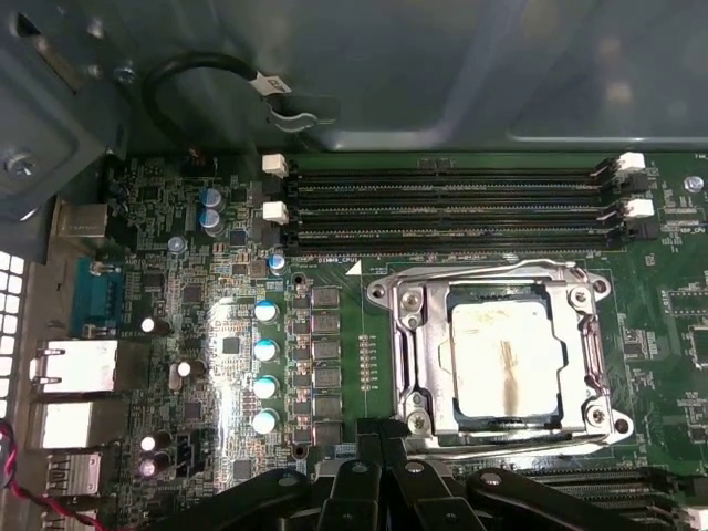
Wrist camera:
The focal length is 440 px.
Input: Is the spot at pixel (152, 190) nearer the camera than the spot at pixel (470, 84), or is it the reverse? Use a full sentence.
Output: Measured from the camera, the closer of the spot at pixel (152, 190) and the spot at pixel (470, 84) is the spot at pixel (470, 84).
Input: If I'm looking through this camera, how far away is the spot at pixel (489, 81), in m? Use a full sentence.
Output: The distance from the camera to the spot at pixel (489, 81) is 0.152 m.
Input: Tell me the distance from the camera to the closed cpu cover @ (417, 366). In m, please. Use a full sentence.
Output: Relative to the camera, the closed cpu cover @ (417, 366) sits at a depth of 0.169 m.
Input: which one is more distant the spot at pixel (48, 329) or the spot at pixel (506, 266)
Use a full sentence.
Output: Of the two, the spot at pixel (48, 329) and the spot at pixel (506, 266), the farther is the spot at pixel (506, 266).
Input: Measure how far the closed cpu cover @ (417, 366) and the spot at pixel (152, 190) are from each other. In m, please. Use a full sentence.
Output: Taking depth into account, the closed cpu cover @ (417, 366) and the spot at pixel (152, 190) are 0.132 m apart.
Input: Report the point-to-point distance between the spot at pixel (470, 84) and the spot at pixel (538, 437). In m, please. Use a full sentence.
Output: The straight-line distance between the spot at pixel (470, 84) and the spot at pixel (538, 437) is 0.134 m.
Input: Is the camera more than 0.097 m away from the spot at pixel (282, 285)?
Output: Yes
